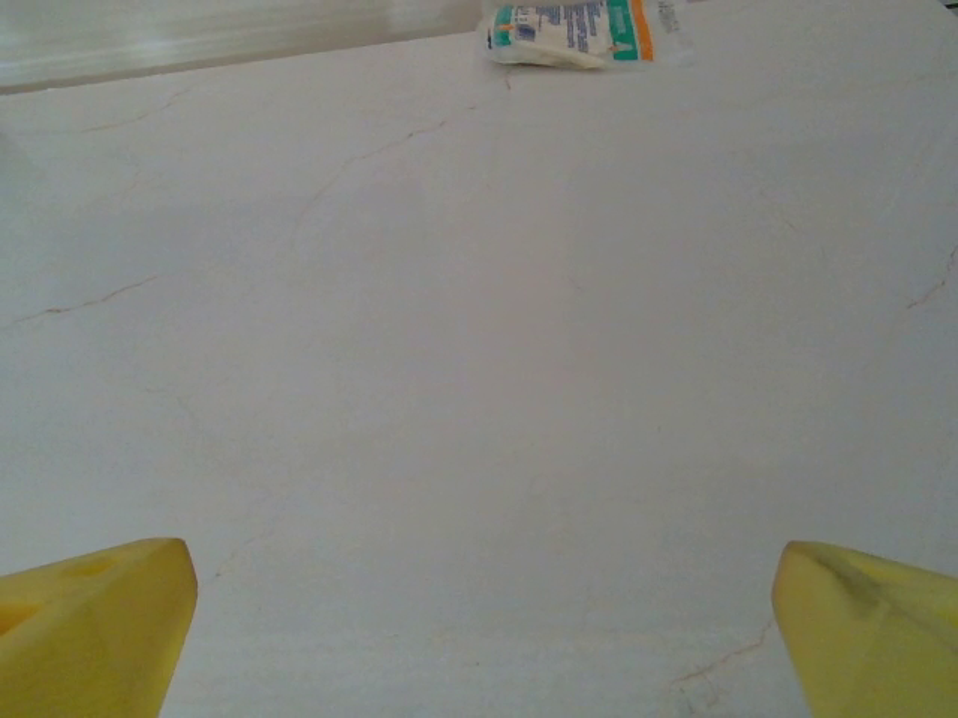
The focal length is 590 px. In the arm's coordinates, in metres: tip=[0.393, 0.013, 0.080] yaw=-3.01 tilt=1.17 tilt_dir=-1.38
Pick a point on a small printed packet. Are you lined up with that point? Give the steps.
Small printed packet: at (577, 30)
Where the gripper would land if it went straight down: (514, 666)
Offset right in the picture ≈ 0.048 m
Offset up in the picture ≈ 0.341 m
Picture right, in the arm's axes = (cos(yaw), sin(yaw)) = (cos(-3.01), sin(-3.01)) = (-0.991, -0.131)
Picture up, in the arm's axes = (-sin(yaw), cos(yaw)) = (0.131, -0.991)
Move = offset right * picture right + offset up * picture up = 0.048 * (-0.991, -0.131) + 0.341 * (0.131, -0.991) = (-0.003, -0.344) m
New position = tip + move = (0.393, 0.013) + (-0.003, -0.344) = (0.390, -0.331) m
Length of the move = sqrt((-0.003)^2 + (-0.344)^2) = 0.344 m
Lined up (within 0.02 m)? 0.344 >= 0.02, so no
